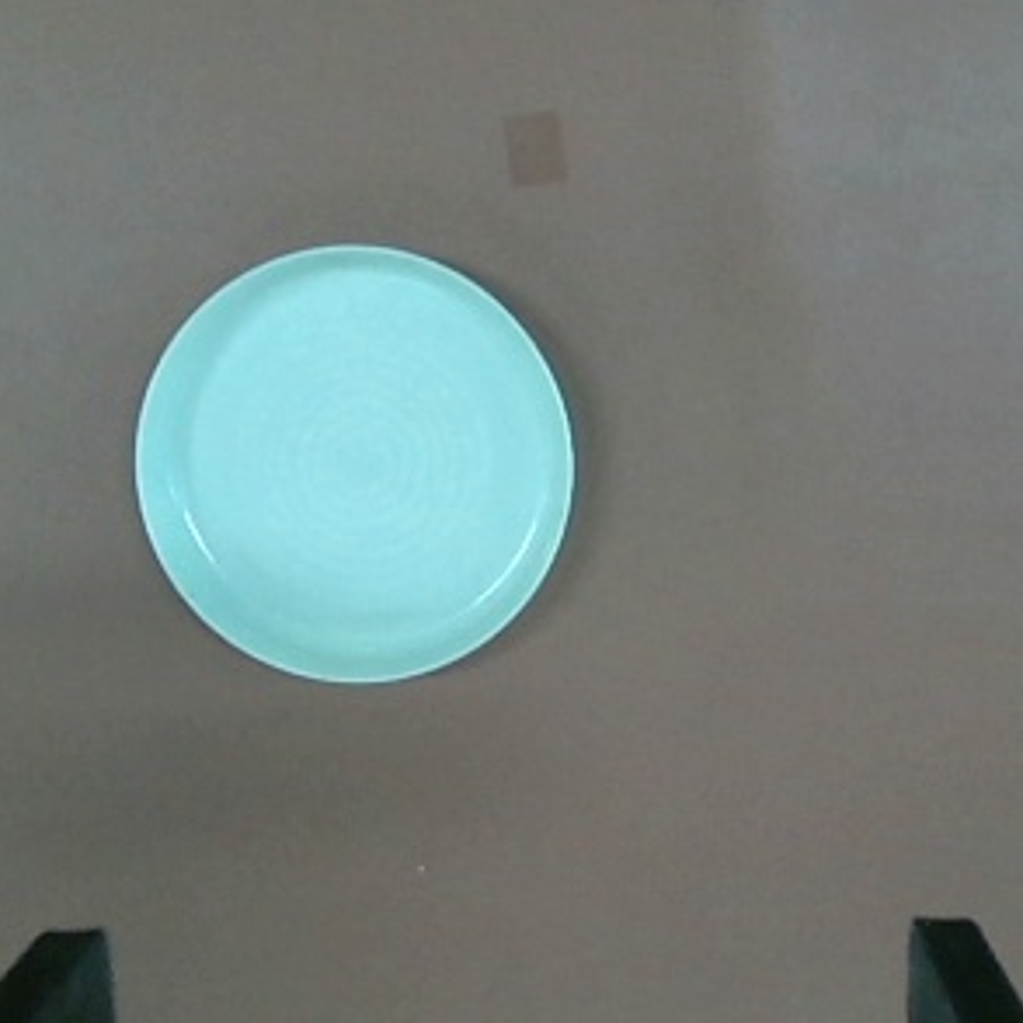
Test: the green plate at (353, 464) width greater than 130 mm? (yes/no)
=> Yes.
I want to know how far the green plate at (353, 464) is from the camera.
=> 581 mm or so.
